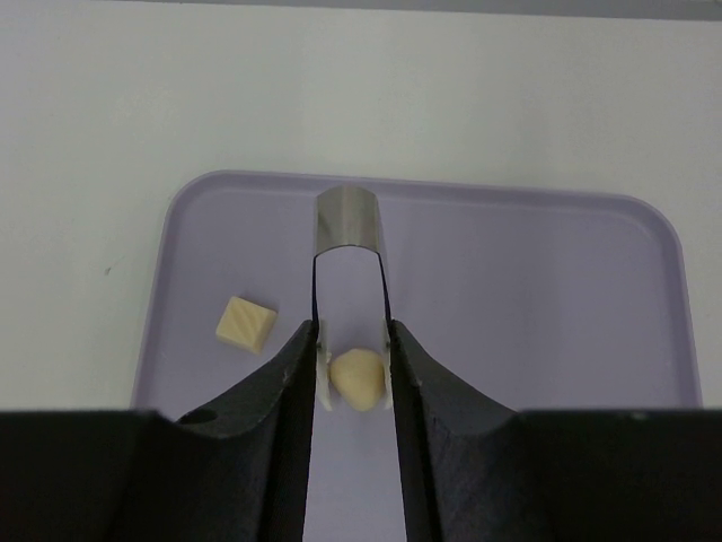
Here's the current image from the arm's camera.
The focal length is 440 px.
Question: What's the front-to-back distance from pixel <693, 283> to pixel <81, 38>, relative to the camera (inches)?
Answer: 1.9

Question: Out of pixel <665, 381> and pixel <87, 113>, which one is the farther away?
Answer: pixel <87, 113>

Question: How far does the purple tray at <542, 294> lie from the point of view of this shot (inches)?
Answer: 10.3

